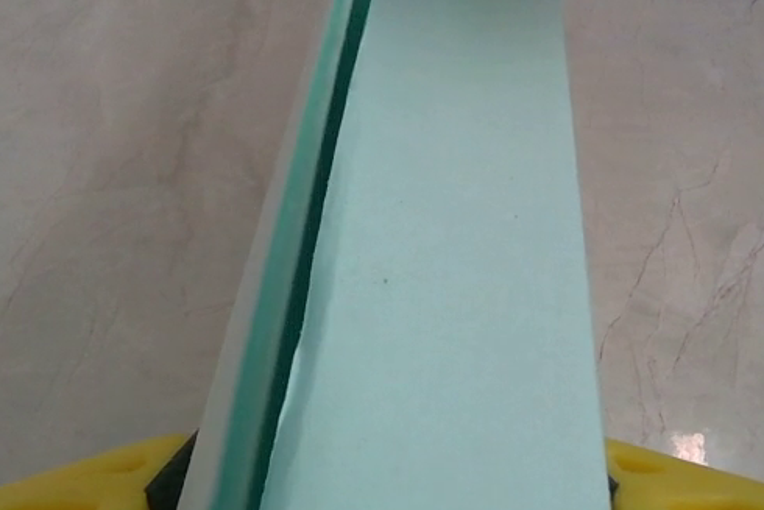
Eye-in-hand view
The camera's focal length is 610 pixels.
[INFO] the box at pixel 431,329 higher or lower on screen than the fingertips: Higher.
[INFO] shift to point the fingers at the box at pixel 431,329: Right: 6 millimetres, up: 32 millimetres.
